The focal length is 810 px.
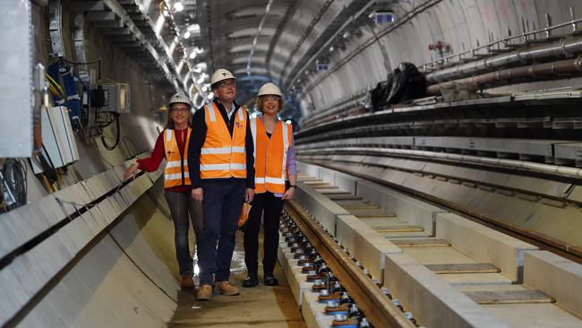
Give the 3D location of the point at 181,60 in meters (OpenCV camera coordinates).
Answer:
(-3.58, -3.38, 26.34)

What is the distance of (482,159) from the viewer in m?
12.2

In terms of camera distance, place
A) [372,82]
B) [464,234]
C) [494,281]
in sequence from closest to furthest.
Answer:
[494,281], [464,234], [372,82]

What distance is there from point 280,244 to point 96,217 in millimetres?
3505

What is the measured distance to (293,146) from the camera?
25.9 feet

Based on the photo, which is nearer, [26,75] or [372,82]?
[26,75]

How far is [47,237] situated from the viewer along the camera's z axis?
510 cm

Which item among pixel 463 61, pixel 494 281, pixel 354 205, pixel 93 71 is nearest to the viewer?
pixel 494 281

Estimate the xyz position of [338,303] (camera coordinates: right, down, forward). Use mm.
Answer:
(360, 1046, 6062)

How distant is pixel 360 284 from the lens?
598cm

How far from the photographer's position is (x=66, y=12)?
370 inches

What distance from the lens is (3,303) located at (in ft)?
12.1

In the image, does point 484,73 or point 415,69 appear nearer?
point 484,73

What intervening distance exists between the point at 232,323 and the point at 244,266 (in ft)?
9.20

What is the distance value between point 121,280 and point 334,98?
103ft

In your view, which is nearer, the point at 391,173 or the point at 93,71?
the point at 93,71

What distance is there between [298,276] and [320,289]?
1.84 feet

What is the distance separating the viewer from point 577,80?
37.8ft

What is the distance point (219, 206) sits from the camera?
7.19 meters

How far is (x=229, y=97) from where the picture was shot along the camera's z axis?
723 centimetres

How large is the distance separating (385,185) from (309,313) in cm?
1113

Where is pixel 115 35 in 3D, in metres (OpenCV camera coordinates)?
(-2.76, -2.02, 12.67)

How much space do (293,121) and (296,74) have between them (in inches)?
133
